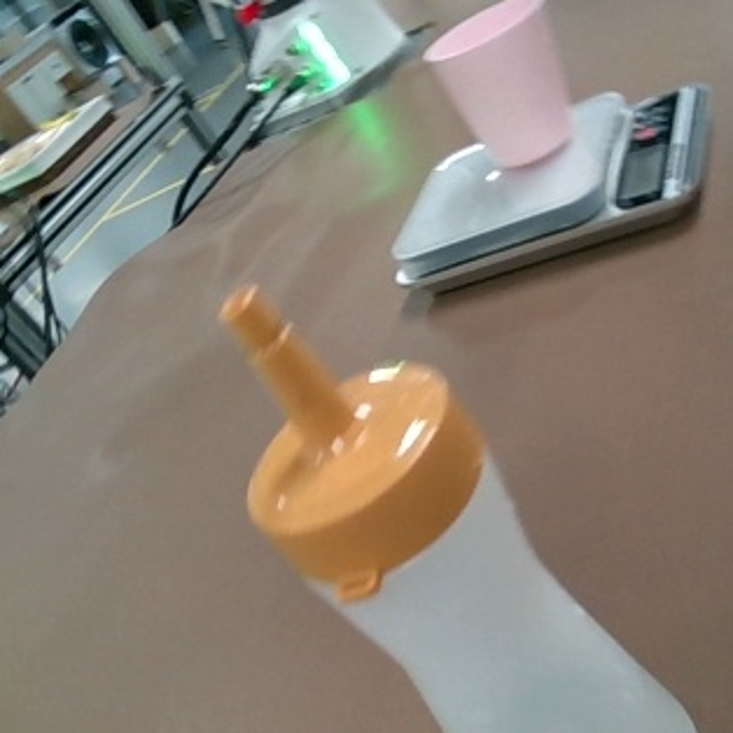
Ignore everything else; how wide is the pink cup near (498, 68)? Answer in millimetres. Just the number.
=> 67
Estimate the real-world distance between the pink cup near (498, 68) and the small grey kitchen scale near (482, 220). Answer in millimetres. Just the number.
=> 88
